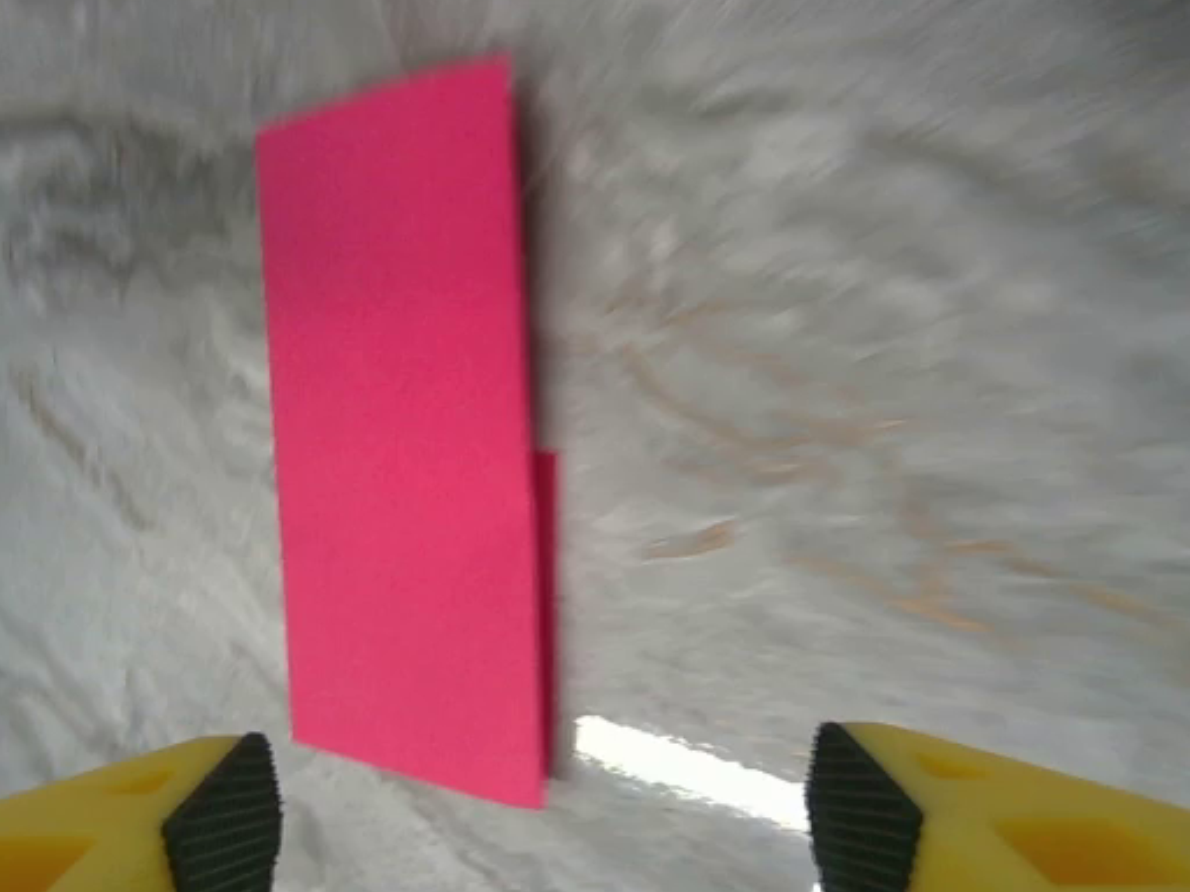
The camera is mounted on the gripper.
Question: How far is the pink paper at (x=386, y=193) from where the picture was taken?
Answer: That's 24.8 cm.

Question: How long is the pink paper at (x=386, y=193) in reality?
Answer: Roughly 19.0 cm.

